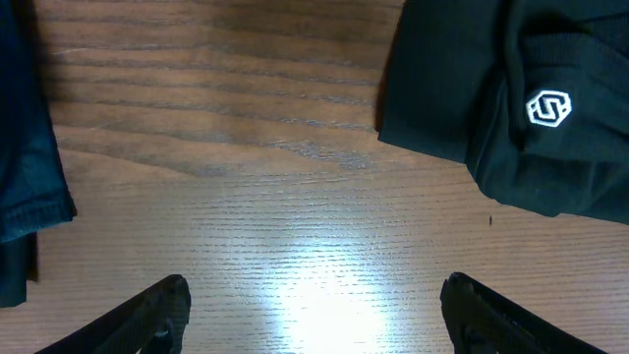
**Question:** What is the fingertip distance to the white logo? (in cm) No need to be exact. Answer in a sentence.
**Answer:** I estimate 14 centimetres.

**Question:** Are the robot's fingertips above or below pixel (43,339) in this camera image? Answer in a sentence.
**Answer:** In the camera image, the robot's fingertips are above pixel (43,339).

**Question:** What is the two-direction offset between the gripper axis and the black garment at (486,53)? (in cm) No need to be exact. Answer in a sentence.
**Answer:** Go 9 centimetres right and 6 centimetres up.

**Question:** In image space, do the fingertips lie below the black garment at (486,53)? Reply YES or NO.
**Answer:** YES.

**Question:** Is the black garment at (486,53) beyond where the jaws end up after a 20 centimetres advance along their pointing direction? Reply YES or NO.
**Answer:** NO.

